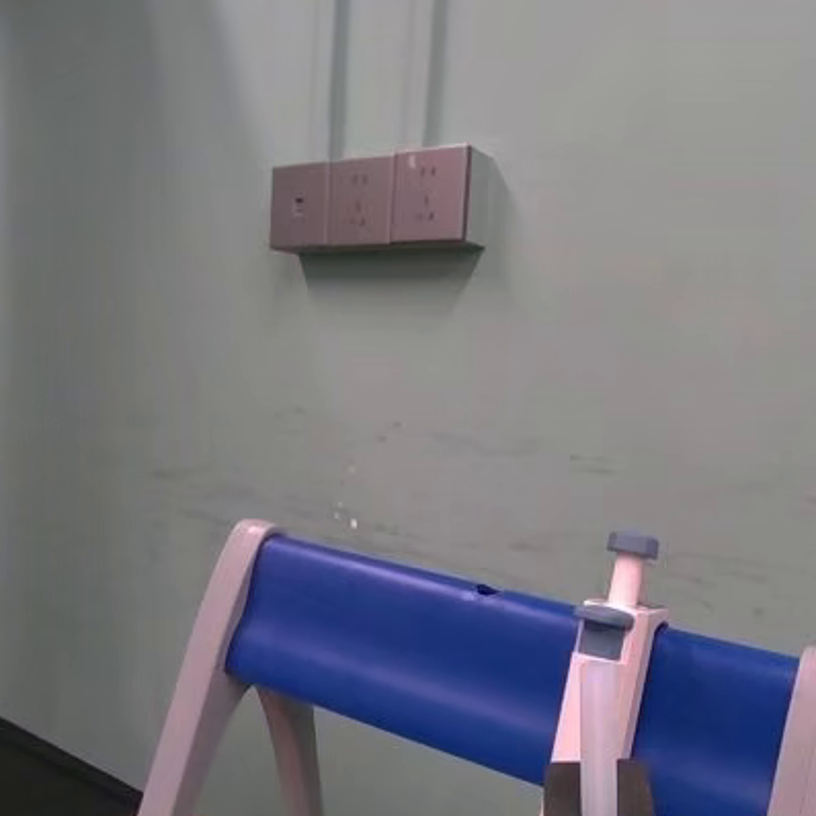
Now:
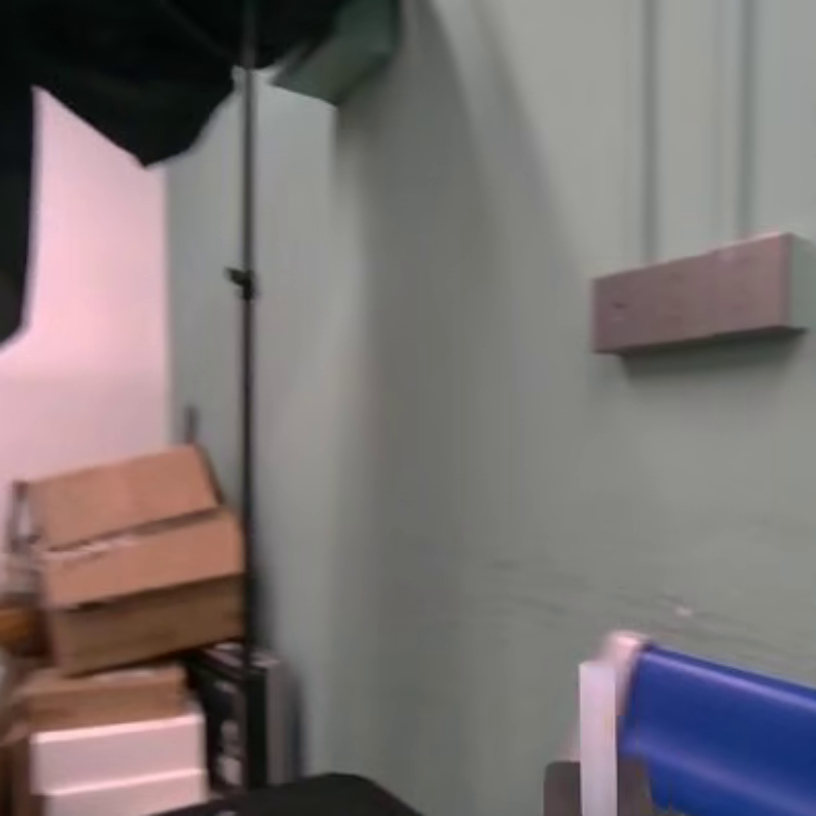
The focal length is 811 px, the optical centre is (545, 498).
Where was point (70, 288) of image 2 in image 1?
out of view
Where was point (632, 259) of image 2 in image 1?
[317, 152]
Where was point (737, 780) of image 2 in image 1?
[348, 660]
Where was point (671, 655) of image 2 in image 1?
[296, 543]
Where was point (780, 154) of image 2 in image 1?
[470, 65]
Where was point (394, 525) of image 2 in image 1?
[34, 426]
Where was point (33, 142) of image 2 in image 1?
out of view
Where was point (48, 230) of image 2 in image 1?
out of view
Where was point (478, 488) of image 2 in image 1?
[137, 388]
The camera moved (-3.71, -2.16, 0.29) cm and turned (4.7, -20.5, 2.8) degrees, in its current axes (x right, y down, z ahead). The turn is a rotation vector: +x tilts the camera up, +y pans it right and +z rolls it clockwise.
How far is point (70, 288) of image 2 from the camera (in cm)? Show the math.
Same point in image 1: out of view, so can't triangulate
Depth ≈ 231.7 cm
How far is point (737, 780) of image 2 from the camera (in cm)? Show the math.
Same point in image 1: (348, 660)
Lens distortion: small
Without the rotation = (348, 660) rotated by (-4.7, 20.5, -2.8) degrees = (651, 730)
Parallax in x = 651 − 737 = -86 px
Pixels from centre = 651 − 545 = 106 px
Depth = (focal length × move right − pixels from centre × move ahead) ÷ parallax = (811 × (-3.71) − 106 × 0.29) ÷ (-86) = (-3008.81 − 30.74) ÷ (-86) = -3039.55 ÷ (-86) = 35.3 cm
